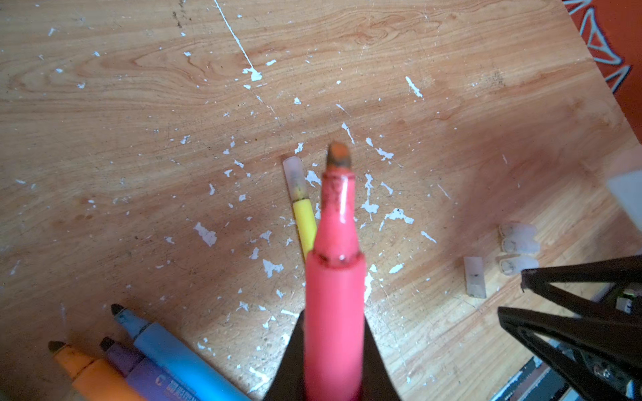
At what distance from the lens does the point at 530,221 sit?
26.5 centimetres

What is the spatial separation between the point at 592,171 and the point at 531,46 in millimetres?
190

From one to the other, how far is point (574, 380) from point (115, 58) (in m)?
0.379

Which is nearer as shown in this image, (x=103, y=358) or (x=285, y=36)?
(x=103, y=358)

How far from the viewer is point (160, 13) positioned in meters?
0.199

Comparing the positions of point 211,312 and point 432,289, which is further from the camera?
point 432,289

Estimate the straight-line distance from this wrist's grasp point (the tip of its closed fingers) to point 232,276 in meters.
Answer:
0.107

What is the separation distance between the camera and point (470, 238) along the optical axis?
237mm

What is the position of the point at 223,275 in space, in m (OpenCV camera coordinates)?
(-0.078, 0.059, 0.172)

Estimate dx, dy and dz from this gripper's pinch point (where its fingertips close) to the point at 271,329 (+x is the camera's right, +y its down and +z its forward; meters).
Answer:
(-0.041, 0.047, 0.079)

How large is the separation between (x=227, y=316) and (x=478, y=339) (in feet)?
0.755

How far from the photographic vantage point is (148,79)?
18.5cm

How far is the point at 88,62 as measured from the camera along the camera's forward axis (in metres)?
0.176

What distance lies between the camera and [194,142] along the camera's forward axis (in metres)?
0.185

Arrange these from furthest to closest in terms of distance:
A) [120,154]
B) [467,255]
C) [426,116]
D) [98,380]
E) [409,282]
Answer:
1. [426,116]
2. [467,255]
3. [409,282]
4. [120,154]
5. [98,380]

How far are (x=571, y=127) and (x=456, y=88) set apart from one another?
201 millimetres

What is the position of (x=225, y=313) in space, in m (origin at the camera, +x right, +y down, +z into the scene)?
(-0.075, 0.084, 0.167)

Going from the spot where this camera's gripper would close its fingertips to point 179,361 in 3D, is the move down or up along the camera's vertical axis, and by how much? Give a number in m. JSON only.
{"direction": "down", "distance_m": 0.052}

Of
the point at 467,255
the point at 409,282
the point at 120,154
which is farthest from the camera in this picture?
the point at 467,255

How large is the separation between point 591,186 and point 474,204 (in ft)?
0.683

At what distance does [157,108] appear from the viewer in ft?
0.599

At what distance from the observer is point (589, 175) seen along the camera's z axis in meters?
0.310

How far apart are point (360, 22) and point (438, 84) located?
11.3cm

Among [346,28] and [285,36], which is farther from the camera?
[346,28]

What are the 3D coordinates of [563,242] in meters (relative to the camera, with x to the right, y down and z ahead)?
(0.287, 0.056, 0.272)

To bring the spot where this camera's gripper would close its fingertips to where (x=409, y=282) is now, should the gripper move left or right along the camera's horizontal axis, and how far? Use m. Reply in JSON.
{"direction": "right", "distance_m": 0.077}

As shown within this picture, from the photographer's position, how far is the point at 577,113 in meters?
0.333
